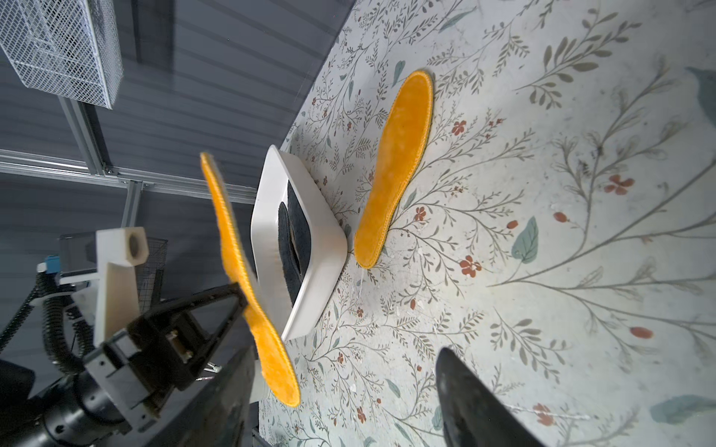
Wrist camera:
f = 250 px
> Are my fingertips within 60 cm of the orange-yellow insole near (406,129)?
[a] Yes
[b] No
[a]
